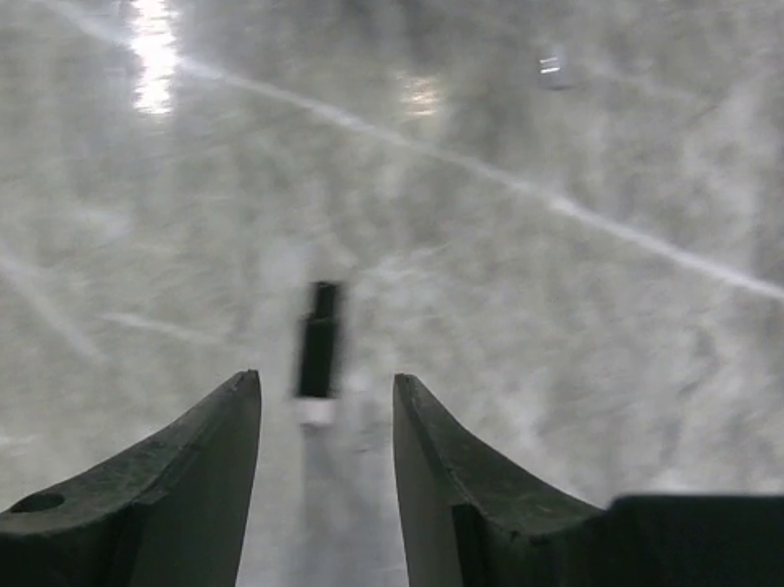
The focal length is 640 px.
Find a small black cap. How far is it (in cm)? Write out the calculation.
Position in the image: (320, 342)
Opposite edges: (311, 423), (325, 281)
Span in pixels = √((325 - 311)² + (423 - 281)²) = 143 px
Physical span ≈ 4.4 cm
Distance from the camera = focal length · physical span / span in pixels = 640 · 4.4 / 143 = 19.7 cm
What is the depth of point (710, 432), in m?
0.199
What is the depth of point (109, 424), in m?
0.196
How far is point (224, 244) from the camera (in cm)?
19.0
